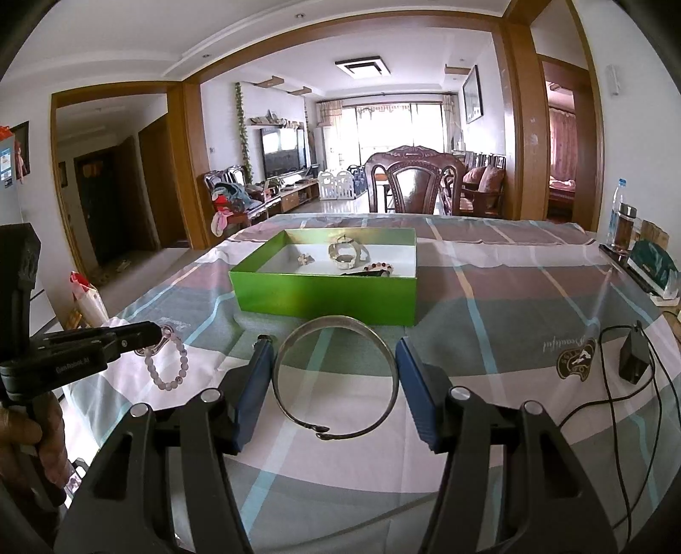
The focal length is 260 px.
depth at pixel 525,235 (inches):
24
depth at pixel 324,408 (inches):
9
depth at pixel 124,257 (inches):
136
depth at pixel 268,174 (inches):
171
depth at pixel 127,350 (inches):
6
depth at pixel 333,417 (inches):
9
